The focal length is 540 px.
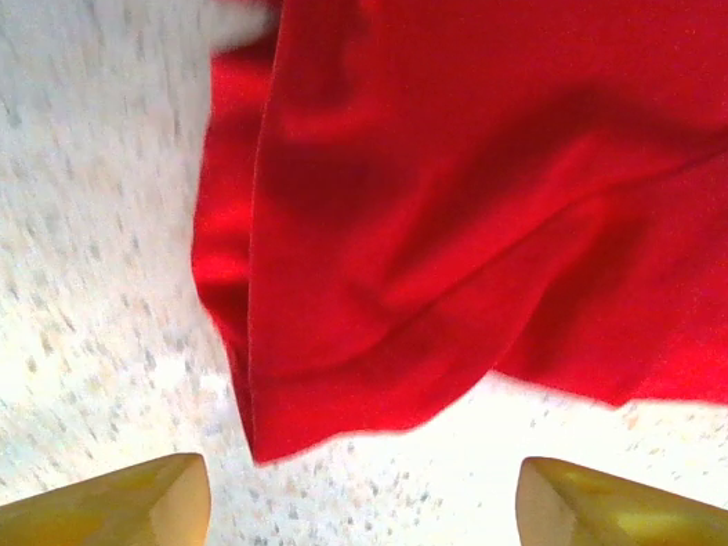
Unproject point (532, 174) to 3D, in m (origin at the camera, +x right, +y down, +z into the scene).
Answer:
(0.050, -0.029, 0.161)

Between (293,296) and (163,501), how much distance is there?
0.269ft

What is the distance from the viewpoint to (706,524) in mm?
67

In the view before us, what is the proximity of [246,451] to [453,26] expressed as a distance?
0.159 meters

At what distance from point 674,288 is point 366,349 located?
3.97 inches

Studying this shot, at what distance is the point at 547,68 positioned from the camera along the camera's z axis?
15.4 cm

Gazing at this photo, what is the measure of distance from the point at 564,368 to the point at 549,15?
0.110 m

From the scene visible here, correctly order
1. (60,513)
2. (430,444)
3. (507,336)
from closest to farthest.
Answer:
(60,513), (507,336), (430,444)

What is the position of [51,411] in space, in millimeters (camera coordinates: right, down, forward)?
(-112, 50, 188)

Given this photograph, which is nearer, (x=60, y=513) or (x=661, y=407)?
(x=60, y=513)

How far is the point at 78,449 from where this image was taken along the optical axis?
19.3 centimetres

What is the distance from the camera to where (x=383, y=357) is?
0.542ft

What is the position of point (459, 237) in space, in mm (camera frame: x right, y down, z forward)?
(28, -11, 161)

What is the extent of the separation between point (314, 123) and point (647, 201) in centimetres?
10.1

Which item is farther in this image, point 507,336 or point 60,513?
point 507,336

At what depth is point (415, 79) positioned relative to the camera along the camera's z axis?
14.9 centimetres

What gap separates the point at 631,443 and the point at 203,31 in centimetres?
21.6

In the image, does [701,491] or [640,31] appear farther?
[701,491]

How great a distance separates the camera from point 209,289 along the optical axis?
0.170 m

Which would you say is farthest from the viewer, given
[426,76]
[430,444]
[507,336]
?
[430,444]

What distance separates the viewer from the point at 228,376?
0.626 feet

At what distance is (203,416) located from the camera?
0.636ft

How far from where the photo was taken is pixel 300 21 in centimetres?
14.5
